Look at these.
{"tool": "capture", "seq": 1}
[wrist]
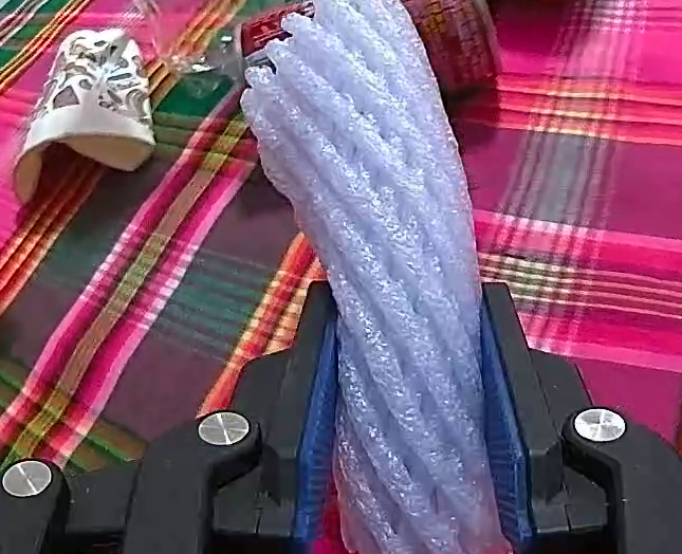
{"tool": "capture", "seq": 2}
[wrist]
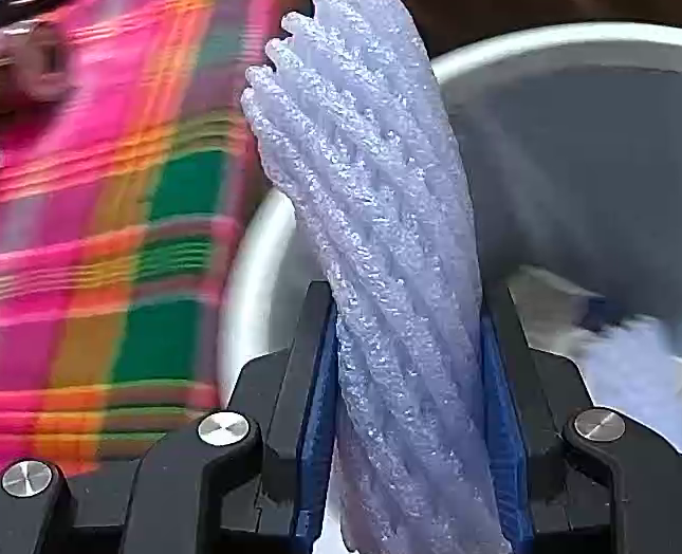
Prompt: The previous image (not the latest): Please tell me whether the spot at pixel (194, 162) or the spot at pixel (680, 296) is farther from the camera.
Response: spot at pixel (194, 162)

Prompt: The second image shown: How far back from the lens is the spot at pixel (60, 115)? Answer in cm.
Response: 33.9

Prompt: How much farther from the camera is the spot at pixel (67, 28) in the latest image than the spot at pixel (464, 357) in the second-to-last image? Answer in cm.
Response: 30.9

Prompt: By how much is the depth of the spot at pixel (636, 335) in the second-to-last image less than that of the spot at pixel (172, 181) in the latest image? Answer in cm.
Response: 11.7

